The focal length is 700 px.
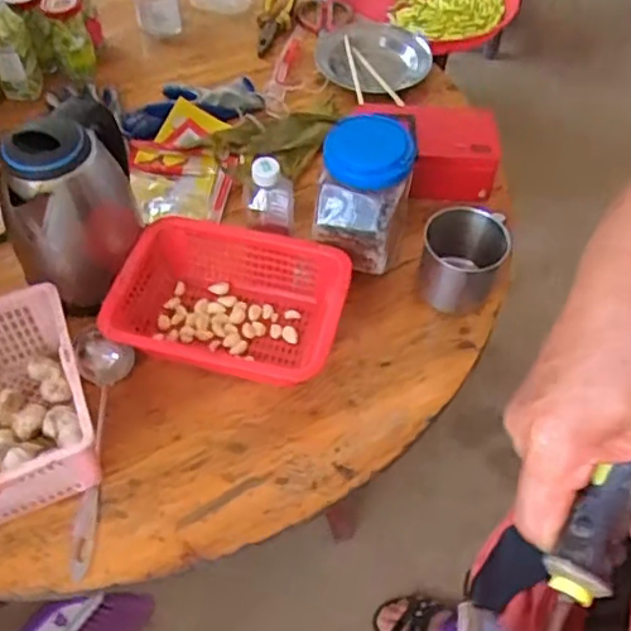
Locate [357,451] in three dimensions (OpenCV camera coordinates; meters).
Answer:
(0.046, 0.147, 0.764)

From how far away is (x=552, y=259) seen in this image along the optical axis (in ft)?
4.660

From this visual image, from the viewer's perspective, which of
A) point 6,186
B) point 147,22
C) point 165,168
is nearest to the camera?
point 6,186

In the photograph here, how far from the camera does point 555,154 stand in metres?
1.988

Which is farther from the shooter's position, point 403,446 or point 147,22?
point 147,22

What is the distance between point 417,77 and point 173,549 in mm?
782

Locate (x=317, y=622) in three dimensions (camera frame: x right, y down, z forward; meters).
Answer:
(0.004, 0.564, 1.309)

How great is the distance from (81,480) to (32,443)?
69 mm

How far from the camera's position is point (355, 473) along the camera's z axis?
0.748m

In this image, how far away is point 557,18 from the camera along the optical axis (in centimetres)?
186.8

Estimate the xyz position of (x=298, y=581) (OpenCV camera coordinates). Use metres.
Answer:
(-0.031, 0.493, 1.321)

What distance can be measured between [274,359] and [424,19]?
1080mm

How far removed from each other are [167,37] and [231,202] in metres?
0.399

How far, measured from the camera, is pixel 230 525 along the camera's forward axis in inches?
28.28

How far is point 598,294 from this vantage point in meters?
0.292

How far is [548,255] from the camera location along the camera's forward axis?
1415 mm

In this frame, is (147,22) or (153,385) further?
(147,22)

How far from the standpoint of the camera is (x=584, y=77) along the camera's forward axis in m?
1.968

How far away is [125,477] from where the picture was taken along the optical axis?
2.446 ft

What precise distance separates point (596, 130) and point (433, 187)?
126.2 centimetres

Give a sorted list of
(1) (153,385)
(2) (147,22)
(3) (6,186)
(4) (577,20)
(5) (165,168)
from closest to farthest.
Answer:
(3) (6,186) < (1) (153,385) < (5) (165,168) < (2) (147,22) < (4) (577,20)

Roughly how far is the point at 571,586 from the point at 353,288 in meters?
0.644

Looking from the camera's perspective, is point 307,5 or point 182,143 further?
point 307,5
